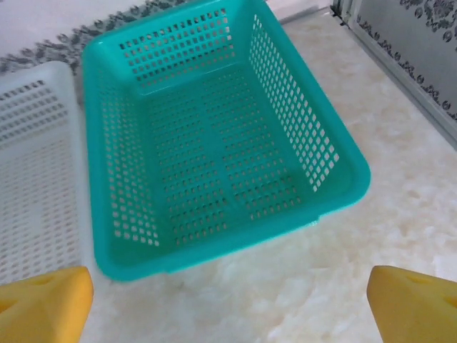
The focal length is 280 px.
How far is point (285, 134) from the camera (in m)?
0.380
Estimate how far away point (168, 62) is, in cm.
44.9
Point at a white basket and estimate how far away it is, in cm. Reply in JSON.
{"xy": [45, 214], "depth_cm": 39.7}
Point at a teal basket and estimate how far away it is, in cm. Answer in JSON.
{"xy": [221, 149], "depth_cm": 40.2}
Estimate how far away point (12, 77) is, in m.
0.389
